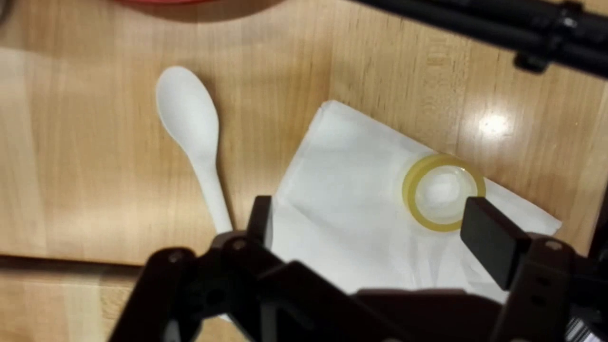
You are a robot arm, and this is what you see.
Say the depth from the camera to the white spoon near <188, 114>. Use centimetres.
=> about 20.6 cm
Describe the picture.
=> A black gripper is above a light wooden surface with a white spoon and a yellowish tape roll resting on a white napkin.
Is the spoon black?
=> No, the spoon is white.
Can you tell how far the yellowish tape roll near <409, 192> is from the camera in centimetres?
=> about 21.4 cm
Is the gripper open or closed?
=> It is open.
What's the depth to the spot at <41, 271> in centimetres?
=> about 24.7 cm
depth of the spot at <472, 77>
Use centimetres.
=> about 20.5 cm
